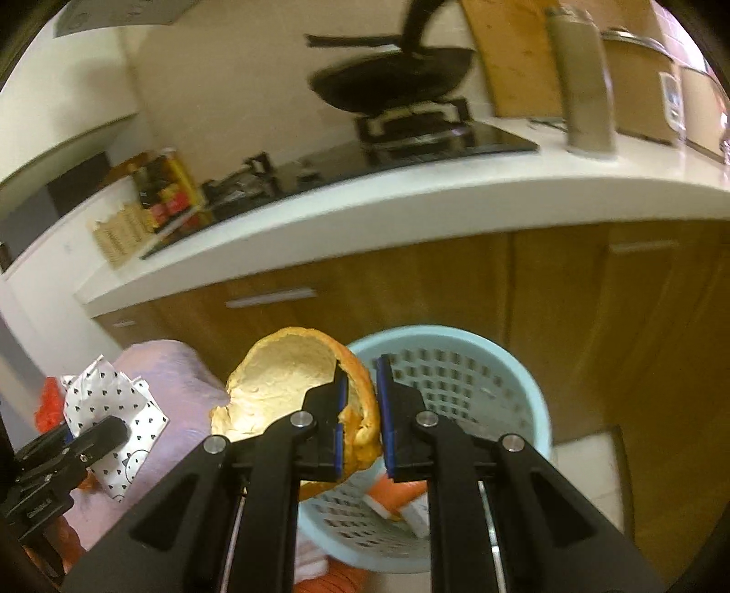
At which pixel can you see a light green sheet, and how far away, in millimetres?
no light green sheet visible
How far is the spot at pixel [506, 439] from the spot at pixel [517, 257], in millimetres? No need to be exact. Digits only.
255
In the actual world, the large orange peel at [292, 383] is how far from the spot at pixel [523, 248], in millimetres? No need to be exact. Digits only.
260
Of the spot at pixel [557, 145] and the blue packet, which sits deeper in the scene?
not in frame
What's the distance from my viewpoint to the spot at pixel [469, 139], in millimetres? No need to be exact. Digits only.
334
